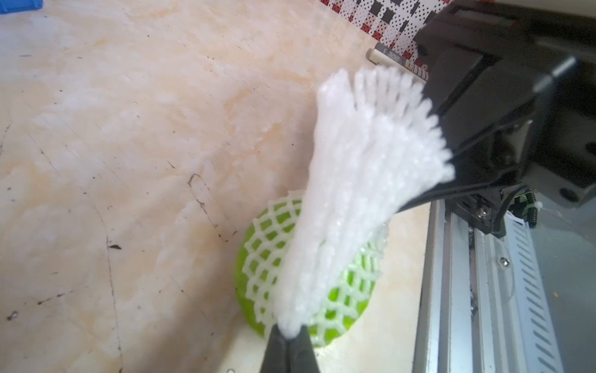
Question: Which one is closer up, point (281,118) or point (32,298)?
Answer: point (32,298)

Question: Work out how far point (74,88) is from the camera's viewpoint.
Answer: about 192 mm

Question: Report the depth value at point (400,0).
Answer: about 536 mm

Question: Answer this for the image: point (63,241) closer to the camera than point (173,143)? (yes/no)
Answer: yes

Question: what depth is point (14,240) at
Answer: about 126 mm

